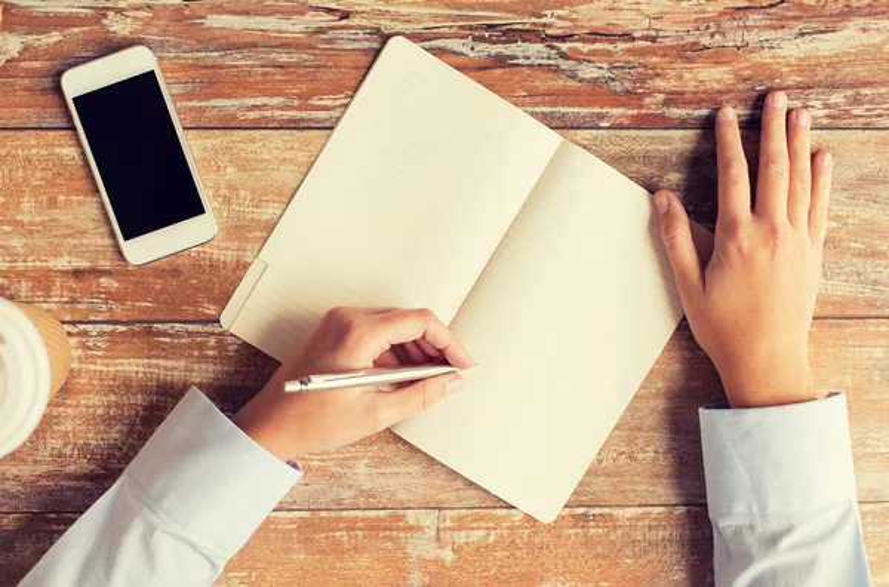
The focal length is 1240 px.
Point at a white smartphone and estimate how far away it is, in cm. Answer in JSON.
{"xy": [138, 154], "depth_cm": 76.2}
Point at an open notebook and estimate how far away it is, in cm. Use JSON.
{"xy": [474, 269], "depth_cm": 77.6}
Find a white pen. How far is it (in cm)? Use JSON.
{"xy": [366, 377], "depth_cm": 70.1}
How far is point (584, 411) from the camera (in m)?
0.78
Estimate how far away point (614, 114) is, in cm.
78.3
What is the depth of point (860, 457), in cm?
79.0
